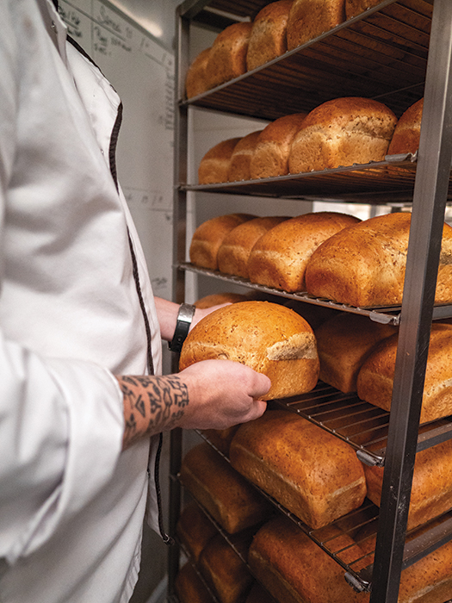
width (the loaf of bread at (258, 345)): 12.1 cm
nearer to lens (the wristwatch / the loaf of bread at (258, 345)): the loaf of bread
